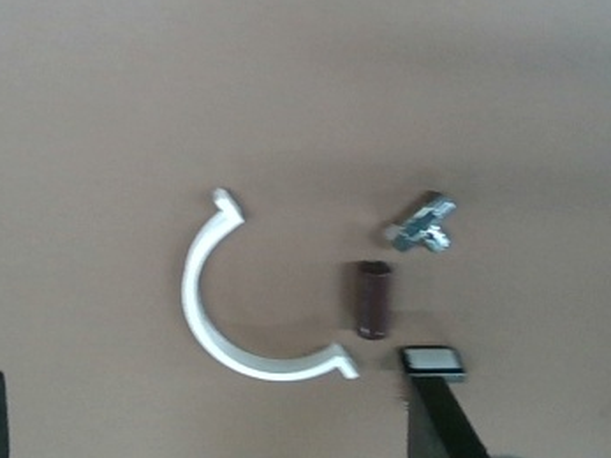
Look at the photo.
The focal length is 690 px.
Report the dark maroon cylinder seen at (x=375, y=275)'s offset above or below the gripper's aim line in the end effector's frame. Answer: down by 7.2cm
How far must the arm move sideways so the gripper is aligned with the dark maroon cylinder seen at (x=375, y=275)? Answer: right by 11.3cm
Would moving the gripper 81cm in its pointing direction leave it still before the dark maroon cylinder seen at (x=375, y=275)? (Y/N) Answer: N
